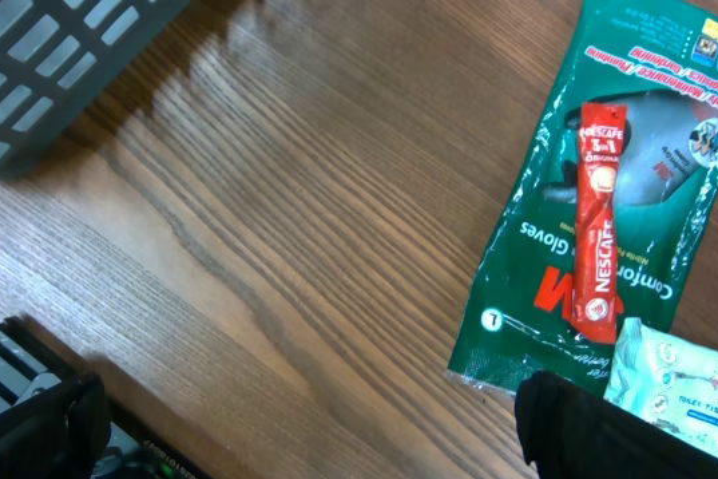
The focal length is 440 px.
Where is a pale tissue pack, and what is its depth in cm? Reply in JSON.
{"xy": [675, 381], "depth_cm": 26.5}
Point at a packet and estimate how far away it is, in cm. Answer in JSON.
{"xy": [653, 58], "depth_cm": 28.7}
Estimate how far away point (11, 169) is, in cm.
27.4
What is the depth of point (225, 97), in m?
0.30
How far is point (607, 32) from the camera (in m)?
0.29
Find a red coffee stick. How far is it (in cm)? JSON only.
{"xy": [602, 131], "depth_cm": 28.2}
